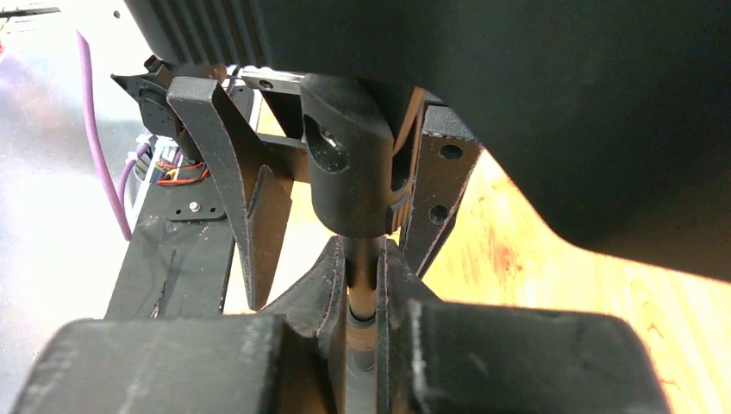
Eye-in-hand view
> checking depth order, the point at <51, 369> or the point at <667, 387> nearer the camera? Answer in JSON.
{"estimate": "point at <51, 369>"}
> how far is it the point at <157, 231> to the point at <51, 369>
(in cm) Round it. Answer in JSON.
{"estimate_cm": 42}
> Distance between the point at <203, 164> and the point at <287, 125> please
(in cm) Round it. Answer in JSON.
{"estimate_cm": 29}
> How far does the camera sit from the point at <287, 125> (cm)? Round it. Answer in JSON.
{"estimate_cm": 18}
